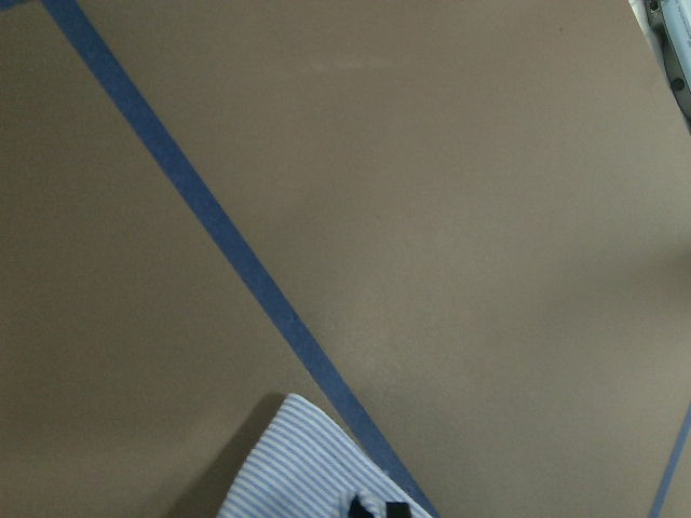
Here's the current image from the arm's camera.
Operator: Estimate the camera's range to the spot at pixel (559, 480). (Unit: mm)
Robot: Roughly 270 mm
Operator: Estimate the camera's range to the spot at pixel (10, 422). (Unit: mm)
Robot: Roughly 143 mm
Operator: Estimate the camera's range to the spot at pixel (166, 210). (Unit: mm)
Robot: Roughly 177 mm
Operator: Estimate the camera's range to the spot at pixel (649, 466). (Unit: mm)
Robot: Roughly 322 mm
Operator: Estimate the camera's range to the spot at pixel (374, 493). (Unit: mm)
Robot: Roughly 195 mm
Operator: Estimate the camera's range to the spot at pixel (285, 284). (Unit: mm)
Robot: Roughly 198 mm
